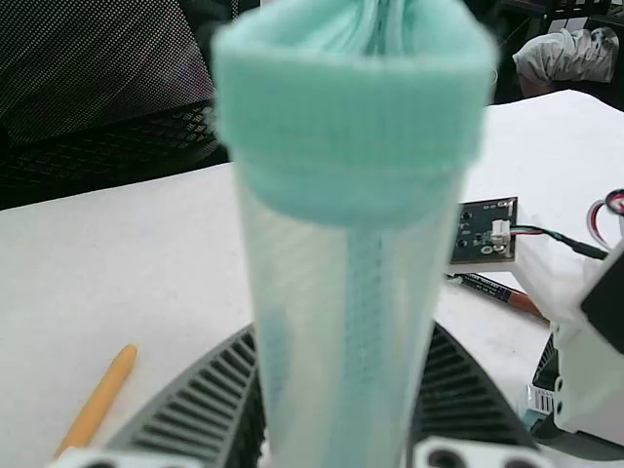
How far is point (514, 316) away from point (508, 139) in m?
0.31

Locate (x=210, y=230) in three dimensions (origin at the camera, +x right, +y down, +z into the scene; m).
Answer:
(-0.091, -0.004, 0.388)

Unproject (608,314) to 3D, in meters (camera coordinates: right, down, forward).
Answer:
(0.104, 0.028, 0.156)

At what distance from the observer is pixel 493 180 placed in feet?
1.53

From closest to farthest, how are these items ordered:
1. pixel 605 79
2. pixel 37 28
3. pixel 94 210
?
pixel 94 210 < pixel 37 28 < pixel 605 79

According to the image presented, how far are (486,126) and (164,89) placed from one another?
0.47m

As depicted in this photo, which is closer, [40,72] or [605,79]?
[40,72]

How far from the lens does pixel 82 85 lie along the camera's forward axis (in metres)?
0.61

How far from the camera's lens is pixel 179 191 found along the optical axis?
43.9cm

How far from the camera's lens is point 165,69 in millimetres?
659

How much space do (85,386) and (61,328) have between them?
0.06 m

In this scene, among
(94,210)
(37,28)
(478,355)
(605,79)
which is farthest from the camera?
(605,79)

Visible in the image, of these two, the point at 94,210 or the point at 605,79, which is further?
the point at 605,79

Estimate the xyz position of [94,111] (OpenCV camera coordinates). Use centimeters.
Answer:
(-32.0, -18.1, 64.8)

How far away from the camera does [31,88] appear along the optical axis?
0.60m

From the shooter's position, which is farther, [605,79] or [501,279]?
[605,79]

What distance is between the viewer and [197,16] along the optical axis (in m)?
0.65

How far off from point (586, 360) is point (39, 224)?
419mm

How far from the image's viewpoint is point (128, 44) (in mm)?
609

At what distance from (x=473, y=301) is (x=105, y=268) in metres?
0.28

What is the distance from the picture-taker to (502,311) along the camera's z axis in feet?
1.04

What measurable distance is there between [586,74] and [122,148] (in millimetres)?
1369

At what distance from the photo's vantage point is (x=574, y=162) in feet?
1.65
